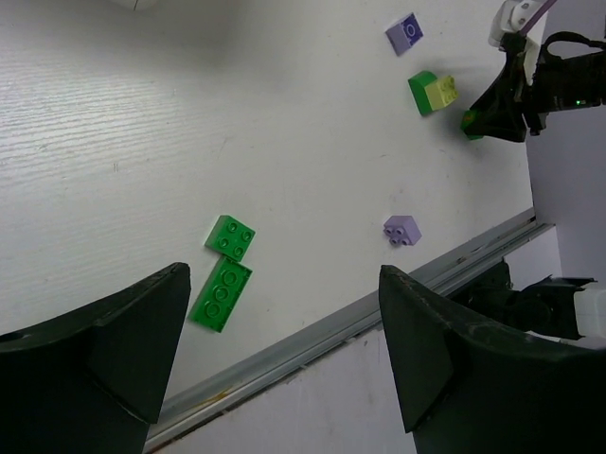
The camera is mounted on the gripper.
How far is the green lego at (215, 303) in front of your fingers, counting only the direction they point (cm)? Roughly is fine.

That'd be 8cm.

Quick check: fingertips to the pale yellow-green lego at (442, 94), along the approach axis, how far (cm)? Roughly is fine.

34cm or so.

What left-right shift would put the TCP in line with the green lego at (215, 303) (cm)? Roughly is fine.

Probably 7cm left.

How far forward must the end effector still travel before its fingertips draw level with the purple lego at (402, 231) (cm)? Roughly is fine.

20cm or so.

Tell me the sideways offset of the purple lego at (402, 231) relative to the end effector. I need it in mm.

About 130mm right, I think.

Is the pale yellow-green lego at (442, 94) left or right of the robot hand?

Pretty sure it's right.

